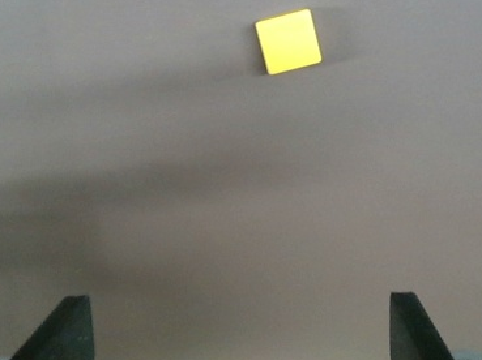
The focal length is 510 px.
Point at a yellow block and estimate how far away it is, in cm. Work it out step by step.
Position in the image: (288, 35)
Endpoints: (261, 48), (315, 35)
Apparent size = √((315 - 261)² + (48 - 35)²) = 56 px
True size ≈ 5.1 cm
Distance = focal length · true size / apparent size = 510 · 5.1 / 56 = 46.4 cm
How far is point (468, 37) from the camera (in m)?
0.493
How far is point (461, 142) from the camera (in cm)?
51.9
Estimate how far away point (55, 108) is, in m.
0.521
